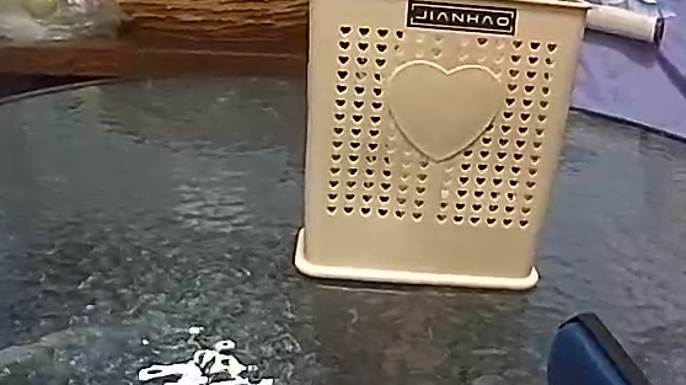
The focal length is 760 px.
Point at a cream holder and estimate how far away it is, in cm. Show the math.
Location: (437, 130)
Edges: (308, 128), (562, 142)
Apparent size = √((562 − 308)² + (142 − 128)²) = 254 px
True size ≈ 13.1 cm
Depth = focal length × true size / apparent size = 760 × 13.1 / 254 = 39.2 cm
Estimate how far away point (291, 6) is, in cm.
105.2
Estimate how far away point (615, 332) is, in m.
0.340
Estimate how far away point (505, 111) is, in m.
0.360
